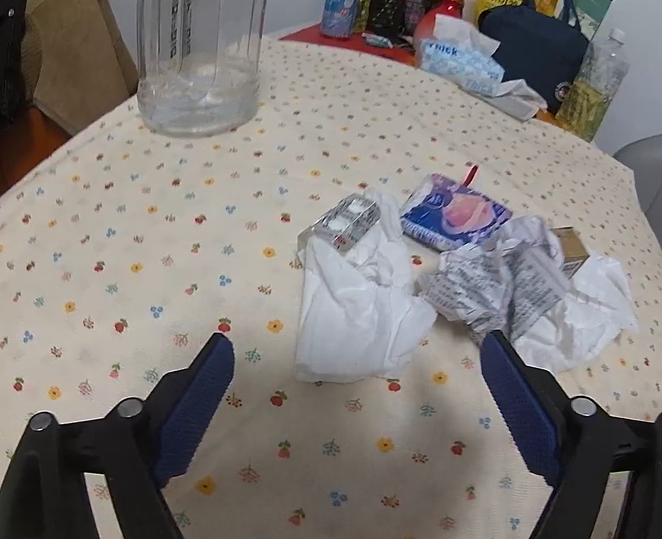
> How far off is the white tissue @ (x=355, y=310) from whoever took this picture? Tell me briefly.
165 millimeters from the camera.
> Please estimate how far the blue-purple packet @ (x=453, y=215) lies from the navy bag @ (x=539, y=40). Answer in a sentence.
My estimate is 537 millimeters.
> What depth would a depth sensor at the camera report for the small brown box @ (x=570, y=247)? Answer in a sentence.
The depth is 186 millimeters.
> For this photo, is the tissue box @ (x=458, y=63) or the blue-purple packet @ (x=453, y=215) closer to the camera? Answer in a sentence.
The blue-purple packet sits closer.
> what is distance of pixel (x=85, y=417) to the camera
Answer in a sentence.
That's 124 millimeters.
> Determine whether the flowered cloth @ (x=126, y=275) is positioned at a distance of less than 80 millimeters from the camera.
nope
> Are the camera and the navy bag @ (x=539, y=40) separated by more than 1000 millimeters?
nope
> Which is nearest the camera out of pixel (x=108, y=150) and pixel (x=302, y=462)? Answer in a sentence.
It looks like pixel (x=302, y=462) is nearer.
